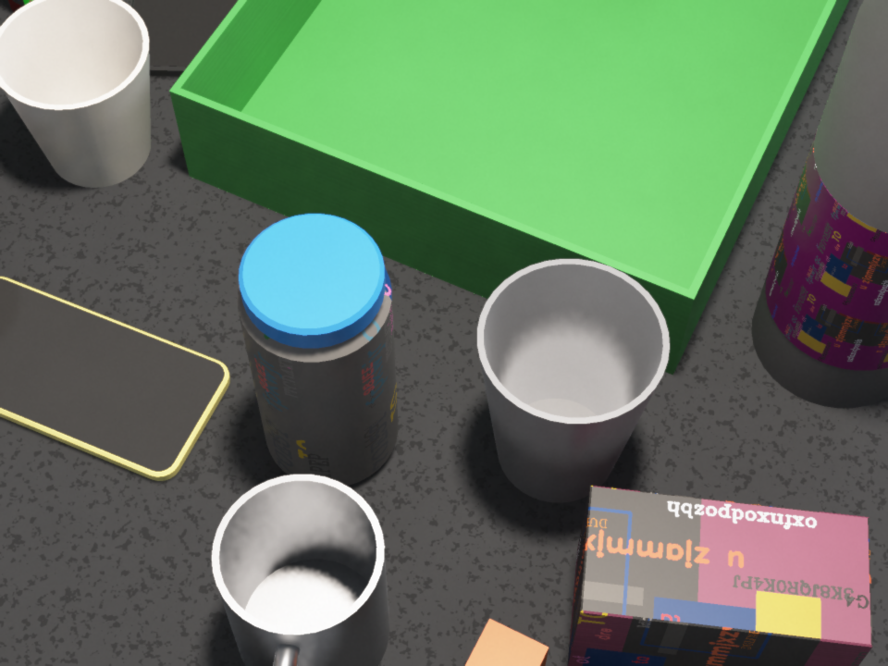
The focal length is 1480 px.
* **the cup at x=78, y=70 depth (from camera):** 85.4 cm
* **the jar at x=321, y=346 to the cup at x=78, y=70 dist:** 31.4 cm
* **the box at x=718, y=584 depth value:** 64.7 cm
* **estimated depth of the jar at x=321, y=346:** 63.3 cm
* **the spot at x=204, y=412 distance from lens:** 76.7 cm
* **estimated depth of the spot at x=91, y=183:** 84.7 cm
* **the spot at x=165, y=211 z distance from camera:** 84.3 cm
